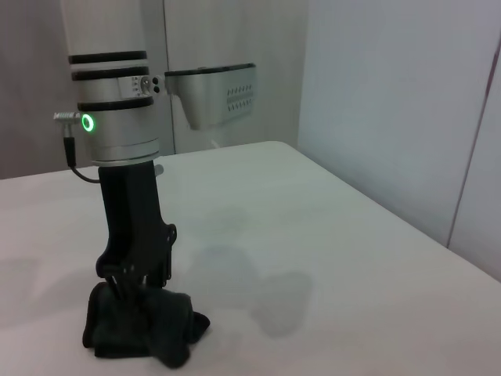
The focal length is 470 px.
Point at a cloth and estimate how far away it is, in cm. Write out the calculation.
Pixel: (159, 327)
Opposite edges: (86, 316), (203, 333)
Size in pixels = sqrt((203 - 86)^2 + (333 - 316)^2) = 118 px
Real size ≈ 10.5 cm
Distance from the camera = focal length * real size / size in pixels = 470 * 10.5 / 118 = 41.8 cm
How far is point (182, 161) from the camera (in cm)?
77.7
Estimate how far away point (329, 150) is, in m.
0.813
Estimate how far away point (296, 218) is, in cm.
62.7
